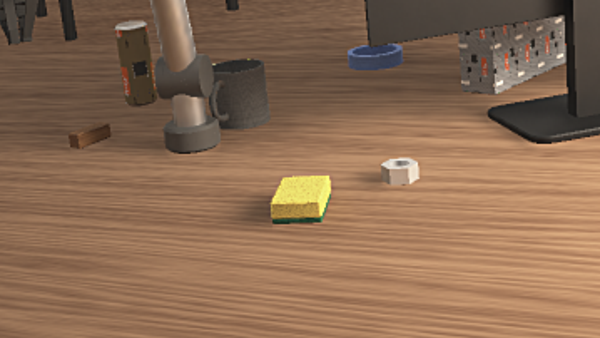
<question>What's the depth of the nut at pixel column 400, row 171 in this frame?</question>
<answer>4.6 feet</answer>
<question>What is the direct line distance between the spot at column 172, row 241 and the spot at column 595, row 97?</question>
<answer>2.0 feet</answer>
<question>How far away from the viewer does the sponge at pixel column 301, row 199 sit?</question>
<answer>4.3 feet</answer>
